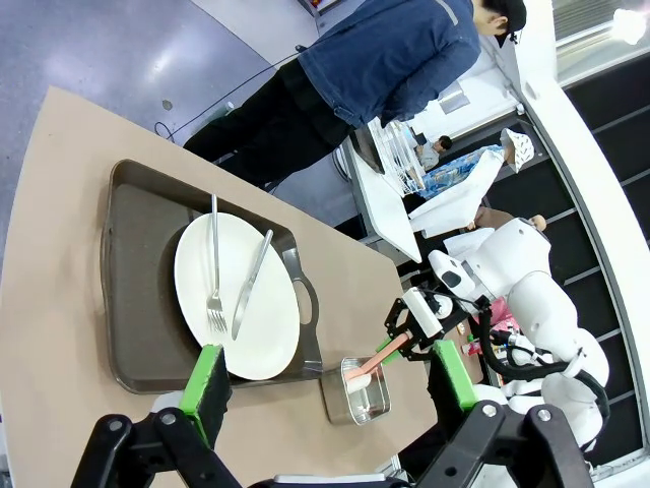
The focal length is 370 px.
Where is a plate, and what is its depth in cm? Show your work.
Pixel: (259, 306)
Opposite edges: (201, 218), (272, 377)
Apparent span = √((272 − 201)² + (377 − 218)²) = 174 px
Real span ≈ 25.0 cm
Depth = focal length × real span / apparent span = 370 × 25.0 / 174 = 53.2 cm
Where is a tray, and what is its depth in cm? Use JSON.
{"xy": [137, 276], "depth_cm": 40.1}
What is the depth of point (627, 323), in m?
2.823
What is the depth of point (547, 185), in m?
3.786
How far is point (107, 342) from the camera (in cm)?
33.5
